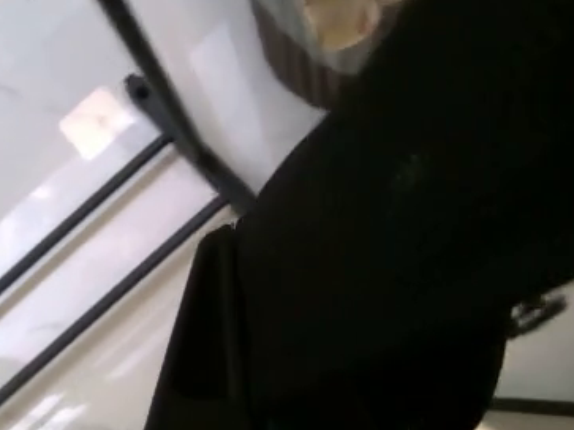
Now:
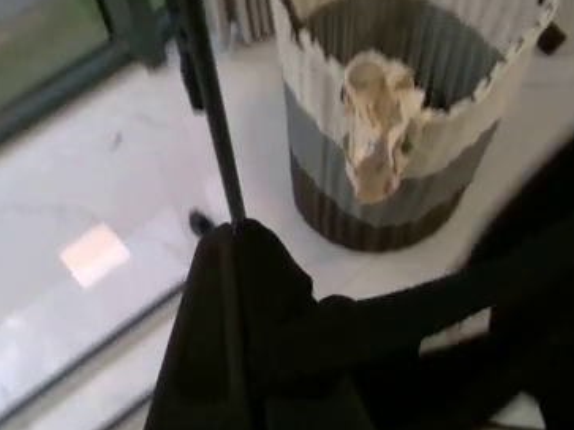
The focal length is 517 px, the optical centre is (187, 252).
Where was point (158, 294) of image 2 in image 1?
[95, 191]
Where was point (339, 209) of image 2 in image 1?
[311, 60]
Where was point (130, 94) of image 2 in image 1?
out of view
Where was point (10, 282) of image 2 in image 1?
out of view
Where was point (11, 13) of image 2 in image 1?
out of view
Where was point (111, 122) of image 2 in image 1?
out of view
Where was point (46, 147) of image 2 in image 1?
out of view
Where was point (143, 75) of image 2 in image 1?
out of view
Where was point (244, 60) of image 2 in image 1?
out of view
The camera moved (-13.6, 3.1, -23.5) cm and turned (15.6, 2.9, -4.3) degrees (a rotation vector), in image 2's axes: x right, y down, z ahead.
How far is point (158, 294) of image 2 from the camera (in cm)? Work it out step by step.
Same point in image 1: (95, 191)
Lens distortion: small
With the camera's turn undone = (95, 191) rotated by (-15.6, -2.9, 4.3) degrees = (67, 325)
Shift in x = 67 − 158 = -91 px
Pixels from centre = 67 − 187 = -120 px
Depth = (focal length × move right − pixels from centre × move ahead) / shift = (517 × (-13.6) − (-120) × (-23.5)) / (-91) = (-7031.2 − 2820) / (-91) = -9851.2 / (-91) = 108.3 cm
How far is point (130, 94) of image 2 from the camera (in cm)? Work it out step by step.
Same point in image 1: out of view, so can't triangulate
Depth ≈ 147.1 cm
